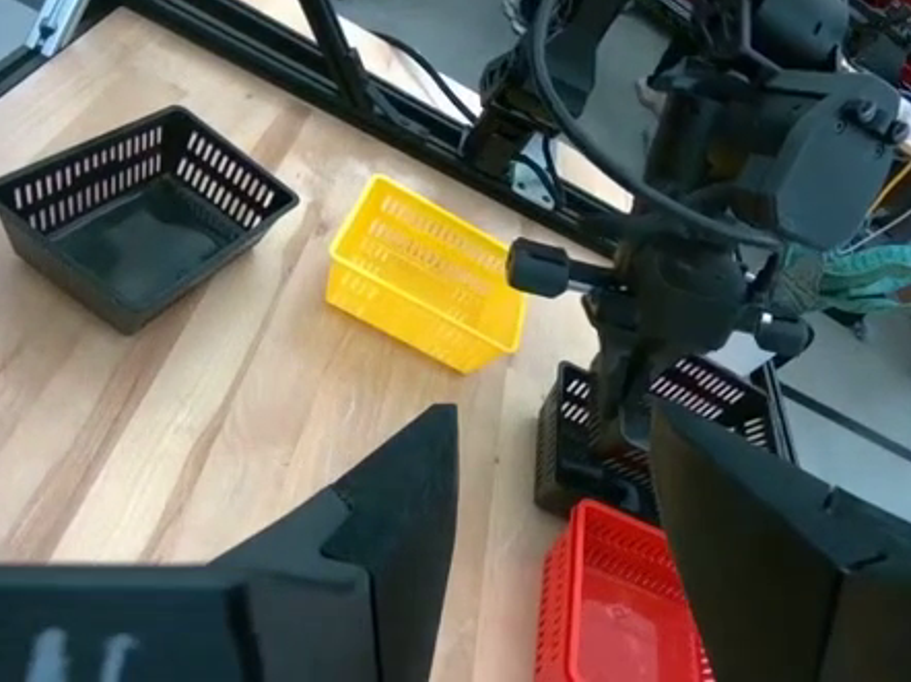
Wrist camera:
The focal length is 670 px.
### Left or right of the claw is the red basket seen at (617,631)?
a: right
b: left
a

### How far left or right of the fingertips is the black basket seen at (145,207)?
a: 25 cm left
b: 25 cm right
a

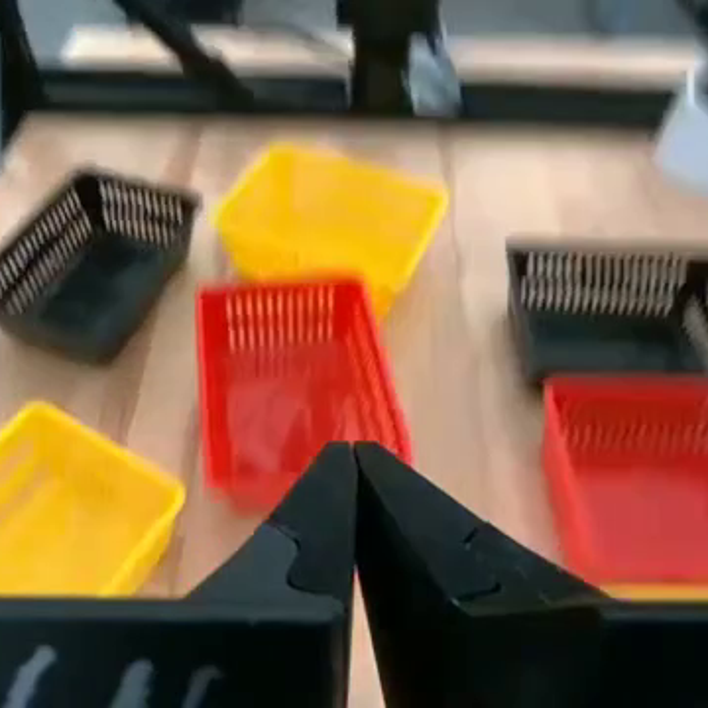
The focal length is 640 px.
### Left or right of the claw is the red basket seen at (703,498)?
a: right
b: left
a

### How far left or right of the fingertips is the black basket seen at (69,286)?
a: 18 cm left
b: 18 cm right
a

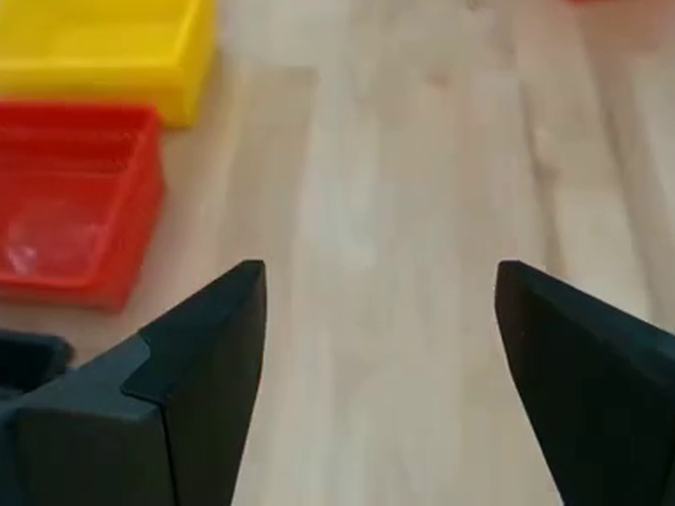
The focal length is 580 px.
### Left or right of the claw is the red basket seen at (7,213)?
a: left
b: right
a

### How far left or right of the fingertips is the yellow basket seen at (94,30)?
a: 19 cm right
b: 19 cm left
b

